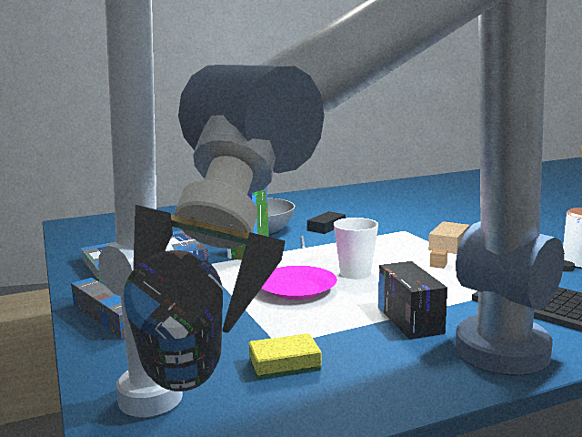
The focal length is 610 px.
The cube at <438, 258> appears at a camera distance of 124.7cm.
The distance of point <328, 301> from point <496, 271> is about 35.2cm.
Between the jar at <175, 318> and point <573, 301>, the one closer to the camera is the jar at <175, 318>.
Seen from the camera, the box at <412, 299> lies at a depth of 93.9cm.
